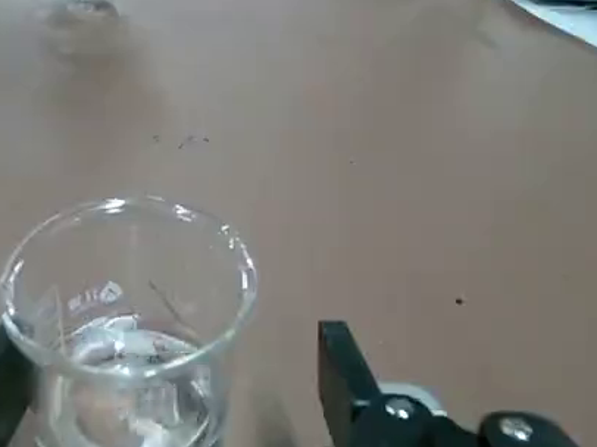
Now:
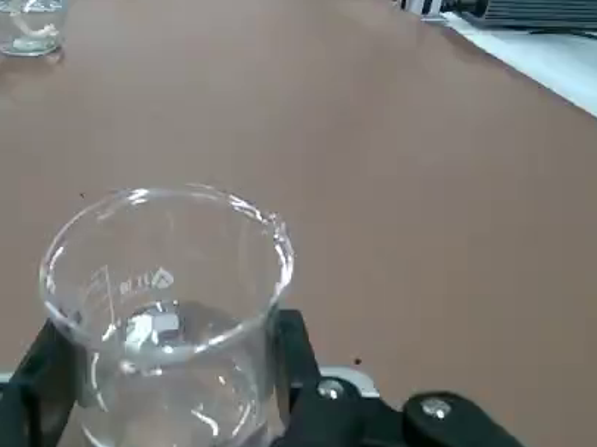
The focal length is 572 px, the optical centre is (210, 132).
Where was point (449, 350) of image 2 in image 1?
[556, 300]
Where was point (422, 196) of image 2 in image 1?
[504, 154]
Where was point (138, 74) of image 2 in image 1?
[196, 33]
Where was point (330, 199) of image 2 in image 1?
[409, 154]
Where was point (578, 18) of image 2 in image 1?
out of view
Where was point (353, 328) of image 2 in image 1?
[452, 275]
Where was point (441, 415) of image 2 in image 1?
on the gripper
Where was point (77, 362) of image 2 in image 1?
on the gripper
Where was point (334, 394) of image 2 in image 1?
on the gripper
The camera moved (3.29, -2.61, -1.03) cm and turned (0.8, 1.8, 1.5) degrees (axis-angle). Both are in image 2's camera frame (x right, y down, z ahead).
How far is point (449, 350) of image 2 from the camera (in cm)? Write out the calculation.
Same point in image 1: (556, 300)
Lens distortion: small
With the camera's turn undone = (556, 300) rotated by (-0.8, -1.8, -1.5) degrees = (538, 297)
Shift in x = 538 - 449 = 89 px
Pixels from centre = 538 - 210 = 328 px
Depth = (focal length * move right - pixels from centre * move ahead) / shift = (572 * 3.29 - 328 * (-1.03)) / 89 = (1881.88 - (-337.84)) / 89 = 2219.72 / 89 = 24.9 cm
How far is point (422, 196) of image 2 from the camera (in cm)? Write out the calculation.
Same point in image 1: (504, 154)
Lens distortion: small
With the camera's turn undone = (504, 154) rotated by (-0.8, -1.8, -1.5) degrees = (482, 154)
Shift in x = 482 - 422 = 60 px
Pixels from centre = 482 - 210 = 272 px
Depth = (focal length * move right - pixels from centre * move ahead) / shift = (572 * 3.29 - 272 * (-1.03)) / 60 = (1881.88 - (-280.16)) / 60 = 2162.04 / 60 = 36.0 cm
